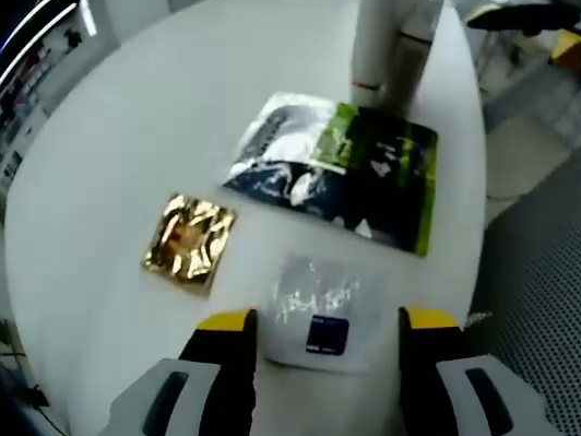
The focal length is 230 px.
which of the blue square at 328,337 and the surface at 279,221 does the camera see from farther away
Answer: The surface at 279,221
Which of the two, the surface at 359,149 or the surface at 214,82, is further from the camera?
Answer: The surface at 214,82
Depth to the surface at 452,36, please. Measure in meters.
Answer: 0.304 m
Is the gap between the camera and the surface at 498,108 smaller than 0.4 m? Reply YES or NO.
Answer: YES
